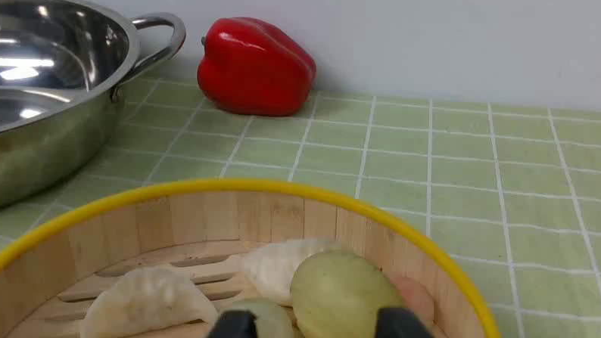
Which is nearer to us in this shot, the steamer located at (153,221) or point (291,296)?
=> point (291,296)
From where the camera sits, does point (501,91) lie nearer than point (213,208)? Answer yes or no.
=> no
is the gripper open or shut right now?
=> Open, fingers apart
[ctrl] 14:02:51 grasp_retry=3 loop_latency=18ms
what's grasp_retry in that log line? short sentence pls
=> The grasp_retry value is 3.
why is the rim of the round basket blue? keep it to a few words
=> The rim is yellow, not blue
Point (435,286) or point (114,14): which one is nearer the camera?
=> point (435,286)
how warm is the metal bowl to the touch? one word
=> Unknown
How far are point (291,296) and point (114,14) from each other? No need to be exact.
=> 31 centimeters
